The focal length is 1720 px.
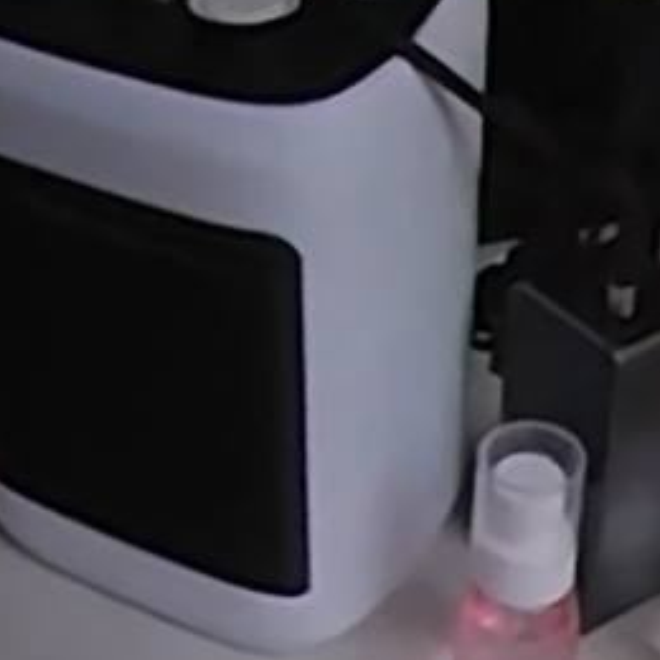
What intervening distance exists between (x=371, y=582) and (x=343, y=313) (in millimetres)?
123

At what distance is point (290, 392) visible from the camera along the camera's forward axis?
1.761 feet

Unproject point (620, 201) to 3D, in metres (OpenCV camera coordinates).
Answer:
(0.088, -0.039, 0.523)

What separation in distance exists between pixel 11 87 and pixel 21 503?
0.584 feet

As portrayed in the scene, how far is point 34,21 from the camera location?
1.677ft

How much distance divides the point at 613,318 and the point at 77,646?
0.229 m

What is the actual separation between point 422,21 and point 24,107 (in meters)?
0.119

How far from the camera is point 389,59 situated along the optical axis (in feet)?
1.569

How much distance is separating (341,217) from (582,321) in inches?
3.56

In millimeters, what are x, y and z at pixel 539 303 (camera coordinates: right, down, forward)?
(67, -8, 552)

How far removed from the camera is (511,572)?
52.1 centimetres

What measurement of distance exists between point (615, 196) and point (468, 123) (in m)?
0.050

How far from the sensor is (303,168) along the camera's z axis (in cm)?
47.2

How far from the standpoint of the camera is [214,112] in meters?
0.476

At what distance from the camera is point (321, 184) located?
18.86 inches

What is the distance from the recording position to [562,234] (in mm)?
540

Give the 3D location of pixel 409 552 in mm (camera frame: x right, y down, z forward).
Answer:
(28, 78, 602)

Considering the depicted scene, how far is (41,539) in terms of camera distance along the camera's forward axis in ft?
2.059
